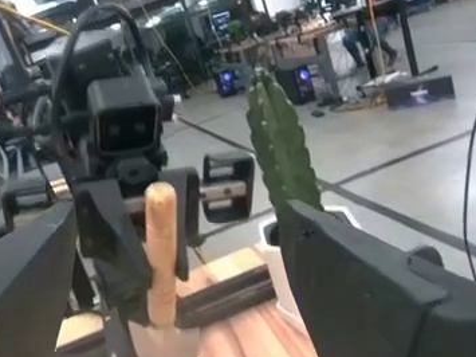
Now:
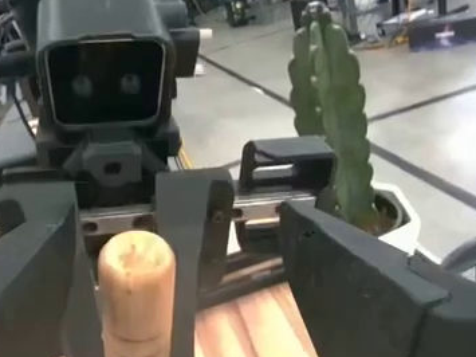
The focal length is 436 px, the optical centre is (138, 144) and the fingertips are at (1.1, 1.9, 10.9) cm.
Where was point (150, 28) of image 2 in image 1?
[150, 98]
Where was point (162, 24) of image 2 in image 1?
[155, 95]
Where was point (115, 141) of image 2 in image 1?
[134, 158]
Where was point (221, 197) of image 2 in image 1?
[193, 183]
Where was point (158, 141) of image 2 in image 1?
[155, 158]
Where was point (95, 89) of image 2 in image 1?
[121, 131]
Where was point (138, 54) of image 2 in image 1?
[144, 112]
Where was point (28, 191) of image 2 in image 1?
[92, 185]
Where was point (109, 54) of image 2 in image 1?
[128, 112]
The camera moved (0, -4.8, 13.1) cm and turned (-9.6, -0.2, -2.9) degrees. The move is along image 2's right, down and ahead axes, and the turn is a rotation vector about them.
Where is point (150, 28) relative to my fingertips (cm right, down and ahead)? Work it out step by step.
Same point in image 1: (150, 98)
Lens distortion: small
Corrected for the turn = (150, 98) rotated by (9.6, 0.2, 2.9) degrees = (156, 23)
Parallax in x = 156 - 150 = 6 px, too small to triangulate
Estimated depth ≈ 15.4 cm
Right of the camera = (x - centre x) * depth / focal length = (150 - 138) * 15.4 / 436 = 0.4 cm
Down from the camera = (y - centre y) * depth / focal length = (28 - 144) * 15.4 / 436 = -4.1 cm
Offset = (right, down, depth) - fingertips = (0.4, -4.1, 15.4) - (1.1, 1.9, 10.9) = (-0.7, -6.0, 4.5) cm
Would the fingertips close on that exact spot? no
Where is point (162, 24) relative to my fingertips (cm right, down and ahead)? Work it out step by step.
Same point in image 1: (155, 95)
Lens distortion: too large to triangulate
Estimated depth ≈ 16.0 cm
Right of the camera = (x - centre x) * depth / focal length = (162 - 138) * 16.0 / 436 = 0.9 cm
Down from the camera = (y - centre y) * depth / focal length = (24 - 144) * 16.0 / 436 = -4.4 cm
Offset = (right, down, depth) - fingertips = (0.9, -4.4, 16.0) - (1.1, 1.9, 10.9) = (-0.2, -6.3, 5.1) cm
Would the fingertips close on that exact spot? no
